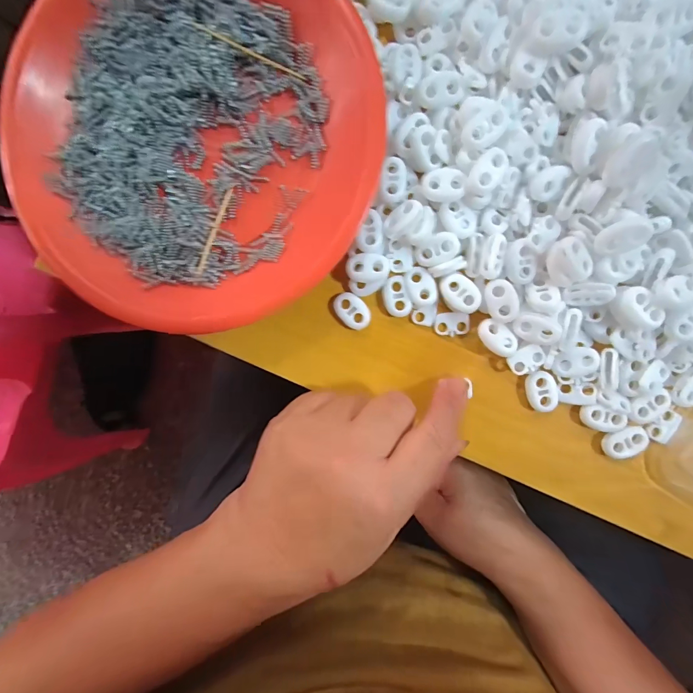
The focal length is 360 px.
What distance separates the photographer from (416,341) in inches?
7.90

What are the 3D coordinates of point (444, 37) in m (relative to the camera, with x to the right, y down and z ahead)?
(0.048, -0.151, 0.177)

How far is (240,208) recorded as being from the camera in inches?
7.97

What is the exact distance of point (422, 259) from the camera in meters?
0.189

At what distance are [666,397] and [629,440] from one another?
2.9 centimetres

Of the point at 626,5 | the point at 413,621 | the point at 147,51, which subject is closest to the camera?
the point at 626,5

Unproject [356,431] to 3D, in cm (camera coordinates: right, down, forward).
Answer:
(0.4, 3.8, 16.2)

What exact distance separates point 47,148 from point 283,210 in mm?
132

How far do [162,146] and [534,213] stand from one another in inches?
7.87

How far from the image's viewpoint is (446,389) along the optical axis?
0.188 meters

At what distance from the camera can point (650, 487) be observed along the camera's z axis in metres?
0.195

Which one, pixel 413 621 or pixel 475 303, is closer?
pixel 475 303

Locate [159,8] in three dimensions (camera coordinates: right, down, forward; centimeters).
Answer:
(-9.8, -17.6, 18.9)

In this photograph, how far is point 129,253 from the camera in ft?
0.668

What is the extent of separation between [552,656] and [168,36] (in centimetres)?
41.6

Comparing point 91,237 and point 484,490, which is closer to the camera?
point 91,237

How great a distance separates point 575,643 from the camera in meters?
0.212

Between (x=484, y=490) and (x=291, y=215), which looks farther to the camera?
(x=484, y=490)

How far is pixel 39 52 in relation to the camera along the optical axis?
188mm

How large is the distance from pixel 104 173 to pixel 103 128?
26mm

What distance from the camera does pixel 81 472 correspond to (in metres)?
0.826

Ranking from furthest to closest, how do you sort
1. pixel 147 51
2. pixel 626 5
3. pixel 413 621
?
pixel 413 621
pixel 147 51
pixel 626 5

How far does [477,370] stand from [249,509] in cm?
13.7
